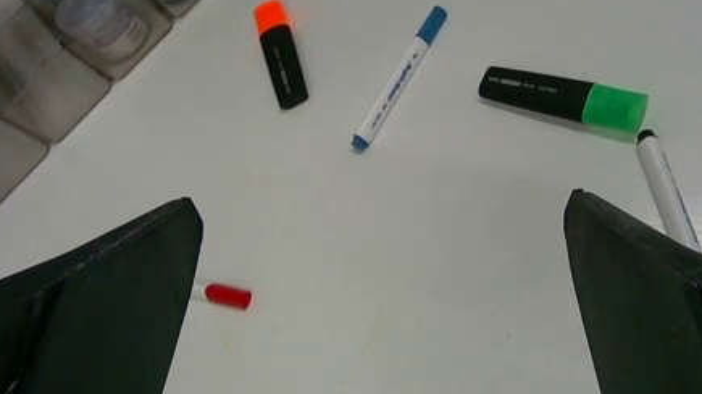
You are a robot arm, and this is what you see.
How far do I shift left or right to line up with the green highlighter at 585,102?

right by 114 mm

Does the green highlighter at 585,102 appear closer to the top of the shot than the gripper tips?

yes

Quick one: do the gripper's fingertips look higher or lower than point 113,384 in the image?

higher

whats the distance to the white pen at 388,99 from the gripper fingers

301 mm

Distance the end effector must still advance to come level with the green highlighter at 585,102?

173 mm

